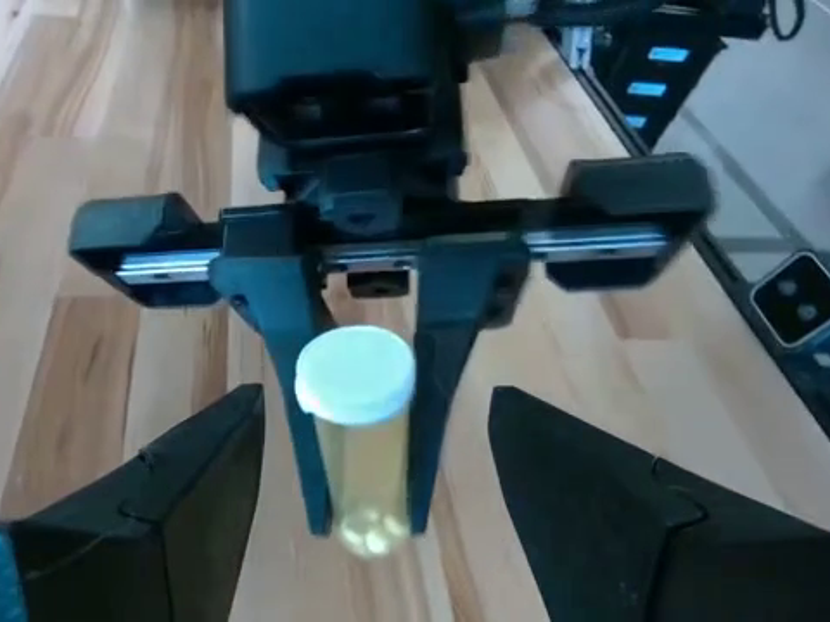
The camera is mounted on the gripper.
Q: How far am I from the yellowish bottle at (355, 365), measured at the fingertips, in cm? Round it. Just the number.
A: 2
